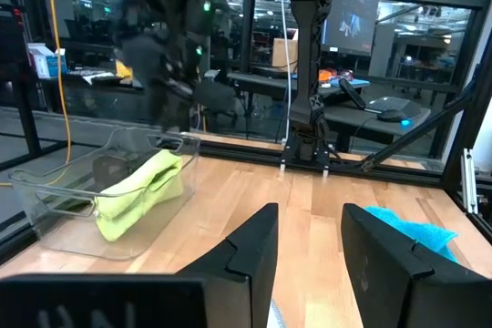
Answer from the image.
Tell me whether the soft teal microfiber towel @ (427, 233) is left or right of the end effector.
right

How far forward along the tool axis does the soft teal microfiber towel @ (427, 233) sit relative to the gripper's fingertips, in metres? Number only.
0.316

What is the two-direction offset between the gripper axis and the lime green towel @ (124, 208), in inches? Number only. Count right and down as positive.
-8.6, 4.8

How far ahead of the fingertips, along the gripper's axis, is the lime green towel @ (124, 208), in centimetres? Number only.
23.7

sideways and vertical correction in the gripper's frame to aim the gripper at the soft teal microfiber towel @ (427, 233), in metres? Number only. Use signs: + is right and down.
0.219, 0.209

